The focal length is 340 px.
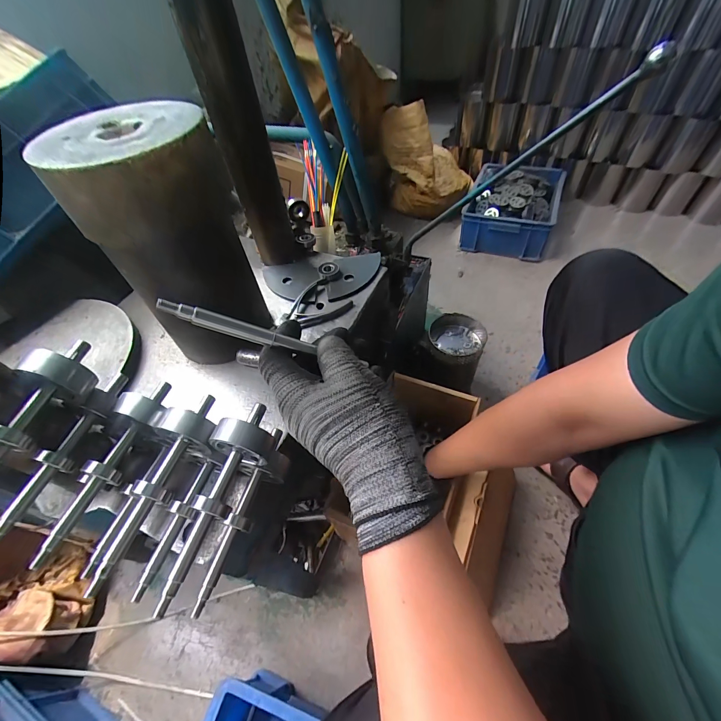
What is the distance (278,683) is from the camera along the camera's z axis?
1.928 feet

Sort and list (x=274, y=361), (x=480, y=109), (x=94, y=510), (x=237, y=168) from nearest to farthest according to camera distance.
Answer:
(x=274, y=361) < (x=94, y=510) < (x=237, y=168) < (x=480, y=109)

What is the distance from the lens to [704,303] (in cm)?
25.5

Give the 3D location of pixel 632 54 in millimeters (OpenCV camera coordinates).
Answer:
(935, -1051, 1178)

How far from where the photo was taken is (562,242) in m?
1.420

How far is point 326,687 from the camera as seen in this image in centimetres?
58.6

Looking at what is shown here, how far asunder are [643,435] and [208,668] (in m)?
0.782

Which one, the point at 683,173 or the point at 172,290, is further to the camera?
the point at 683,173

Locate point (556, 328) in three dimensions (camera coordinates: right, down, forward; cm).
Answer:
(26.6, -4.3, 46.6)

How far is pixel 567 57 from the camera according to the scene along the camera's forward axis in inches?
49.50

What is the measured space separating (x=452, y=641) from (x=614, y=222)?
178.3 centimetres

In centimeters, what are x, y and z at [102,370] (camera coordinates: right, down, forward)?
(-33.3, 1.4, 44.2)

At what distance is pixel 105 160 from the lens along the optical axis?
0.257m

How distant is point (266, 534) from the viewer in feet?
1.299

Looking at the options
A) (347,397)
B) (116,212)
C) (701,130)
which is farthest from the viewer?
(701,130)

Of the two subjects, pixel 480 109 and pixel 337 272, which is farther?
pixel 480 109

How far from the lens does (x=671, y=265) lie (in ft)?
4.628

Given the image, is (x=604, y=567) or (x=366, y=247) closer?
(x=604, y=567)

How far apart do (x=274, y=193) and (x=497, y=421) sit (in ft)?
1.473

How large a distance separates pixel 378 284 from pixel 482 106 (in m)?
1.474

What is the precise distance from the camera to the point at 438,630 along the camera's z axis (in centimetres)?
17.1

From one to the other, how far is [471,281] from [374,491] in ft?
3.704

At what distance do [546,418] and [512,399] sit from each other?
4.5cm
